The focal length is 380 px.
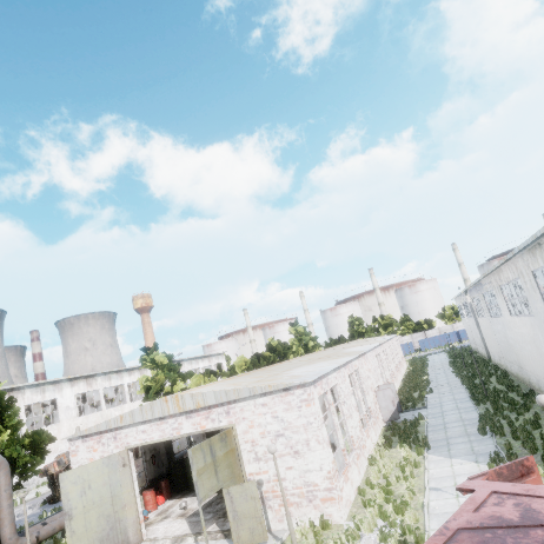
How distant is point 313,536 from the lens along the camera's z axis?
12.5 metres

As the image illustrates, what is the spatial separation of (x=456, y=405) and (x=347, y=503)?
14900mm

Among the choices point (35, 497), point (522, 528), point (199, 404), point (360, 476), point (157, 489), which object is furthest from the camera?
point (35, 497)

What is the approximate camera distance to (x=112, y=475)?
16105 mm

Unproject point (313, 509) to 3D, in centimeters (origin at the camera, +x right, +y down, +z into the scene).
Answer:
(154, 872, 1351)

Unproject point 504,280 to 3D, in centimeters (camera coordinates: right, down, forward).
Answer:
(1397, 62, 2222)

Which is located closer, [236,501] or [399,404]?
[236,501]

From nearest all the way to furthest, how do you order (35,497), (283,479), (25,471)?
1. (283,479)
2. (25,471)
3. (35,497)

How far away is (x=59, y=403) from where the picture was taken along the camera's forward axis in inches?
1623

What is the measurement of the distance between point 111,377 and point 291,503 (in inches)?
1617

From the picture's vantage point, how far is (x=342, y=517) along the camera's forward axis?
43.0ft

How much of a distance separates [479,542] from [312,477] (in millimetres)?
9728

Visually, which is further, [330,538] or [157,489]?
[157,489]

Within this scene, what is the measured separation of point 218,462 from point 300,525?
367 centimetres

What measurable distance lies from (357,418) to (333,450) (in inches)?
163

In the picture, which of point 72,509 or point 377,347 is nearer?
point 72,509

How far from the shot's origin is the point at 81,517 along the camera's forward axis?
1483 centimetres

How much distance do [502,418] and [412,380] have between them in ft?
67.4

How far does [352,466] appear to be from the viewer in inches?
629

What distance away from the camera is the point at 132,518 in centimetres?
1607

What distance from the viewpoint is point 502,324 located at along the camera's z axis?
27170 millimetres

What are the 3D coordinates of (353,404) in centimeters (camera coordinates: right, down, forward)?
(434, 705, 1956)

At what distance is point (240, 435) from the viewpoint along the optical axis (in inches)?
588
